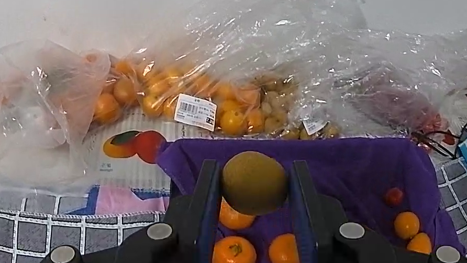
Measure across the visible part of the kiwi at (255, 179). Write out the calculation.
True size ~ 2.4 cm
Opposite edges: (255, 151), (255, 216)
Size in pixels = 216 - 151 = 65 px
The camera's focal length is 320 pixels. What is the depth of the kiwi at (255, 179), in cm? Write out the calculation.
Distance from the camera = focal length * true size / size in pixels = 320 * 2.4 / 65 = 11.8 cm
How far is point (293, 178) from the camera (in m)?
0.107
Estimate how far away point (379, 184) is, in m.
0.387
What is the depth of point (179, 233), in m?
0.077
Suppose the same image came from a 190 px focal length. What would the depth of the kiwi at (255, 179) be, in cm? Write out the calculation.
Distance from the camera = focal length * true size / size in pixels = 190 * 2.4 / 65 = 7.0 cm
